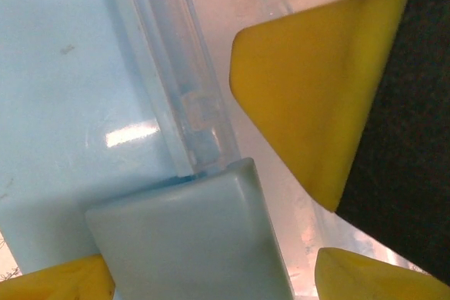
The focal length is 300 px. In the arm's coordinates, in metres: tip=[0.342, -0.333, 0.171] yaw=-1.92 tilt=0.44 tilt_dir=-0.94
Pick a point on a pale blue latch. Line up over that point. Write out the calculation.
Pale blue latch: pixel (191, 255)
Going straight down, the gripper lands at: (215, 264)
Gap right in the image: about -0.010 m
Gap up in the image: about 0.009 m
Image right, in the arm's axes = (cos(yaw), sin(yaw)) = (cos(-1.92), sin(-1.92)) = (-0.342, -0.940)
Image up, in the arm's axes = (-sin(yaw), cos(yaw)) = (0.940, -0.342)
Move = gap right * image right + gap up * image up = -0.010 * (-0.342, -0.940) + 0.009 * (0.940, -0.342) = (0.012, 0.006) m
Target = tip + move = (0.342, -0.333) + (0.012, 0.006) = (0.354, -0.327) m
Distance to move = sqrt(0.012^2 + 0.006^2) = 0.013 m
Lined up to begin with (within 0.02 m)? 0.013 < 0.02, so yes
